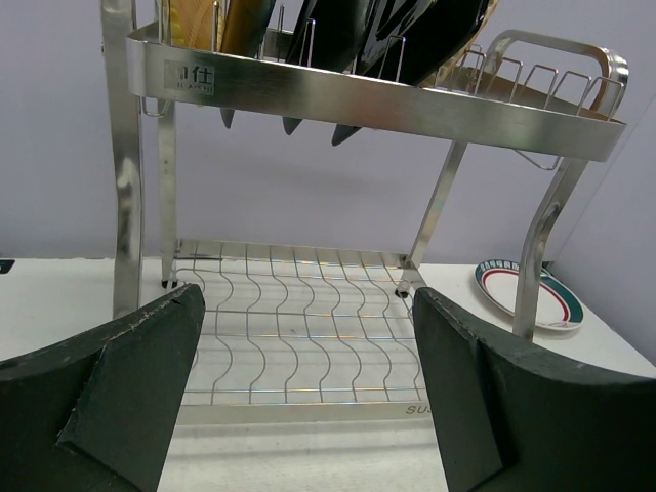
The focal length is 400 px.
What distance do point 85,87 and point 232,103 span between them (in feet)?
1.27

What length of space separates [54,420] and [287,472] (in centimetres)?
39.1

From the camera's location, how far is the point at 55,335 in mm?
494

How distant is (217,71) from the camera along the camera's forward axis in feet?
0.76

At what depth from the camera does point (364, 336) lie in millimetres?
592

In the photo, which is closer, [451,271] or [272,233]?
[272,233]

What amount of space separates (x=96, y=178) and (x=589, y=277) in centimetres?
93.0

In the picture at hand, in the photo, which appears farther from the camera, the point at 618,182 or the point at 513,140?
the point at 618,182

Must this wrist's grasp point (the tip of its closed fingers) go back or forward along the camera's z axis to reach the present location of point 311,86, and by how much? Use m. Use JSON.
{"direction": "forward", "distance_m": 0.096}

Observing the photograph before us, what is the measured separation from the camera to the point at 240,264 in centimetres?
67.8

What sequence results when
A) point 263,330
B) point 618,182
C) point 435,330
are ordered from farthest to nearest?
point 618,182, point 263,330, point 435,330

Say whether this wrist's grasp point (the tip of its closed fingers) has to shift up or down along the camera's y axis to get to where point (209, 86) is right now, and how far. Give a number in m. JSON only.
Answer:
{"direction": "up", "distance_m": 0.113}

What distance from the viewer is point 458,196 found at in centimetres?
74.7

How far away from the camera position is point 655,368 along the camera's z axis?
0.63m

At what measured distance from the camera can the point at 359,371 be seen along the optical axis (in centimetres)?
53.3

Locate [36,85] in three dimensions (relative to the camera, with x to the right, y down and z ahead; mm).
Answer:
(-356, -206, 500)

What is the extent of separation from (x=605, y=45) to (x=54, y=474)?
2.813 feet

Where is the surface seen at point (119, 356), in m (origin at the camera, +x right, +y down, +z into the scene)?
(-0.045, 0.024, 0.090)

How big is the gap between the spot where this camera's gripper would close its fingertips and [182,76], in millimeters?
160

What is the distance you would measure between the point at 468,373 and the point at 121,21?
0.28m

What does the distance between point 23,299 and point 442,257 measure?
0.71 m

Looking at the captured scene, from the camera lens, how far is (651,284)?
0.71 meters

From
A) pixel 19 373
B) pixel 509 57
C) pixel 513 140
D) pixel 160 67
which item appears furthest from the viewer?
pixel 509 57

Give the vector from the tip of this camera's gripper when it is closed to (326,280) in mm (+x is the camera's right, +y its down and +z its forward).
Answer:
(16, 35, 538)

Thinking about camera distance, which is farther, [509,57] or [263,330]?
[509,57]

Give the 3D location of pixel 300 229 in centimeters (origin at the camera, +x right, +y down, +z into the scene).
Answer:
(-3.4, -3.6, 70.8)

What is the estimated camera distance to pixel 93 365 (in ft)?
0.27
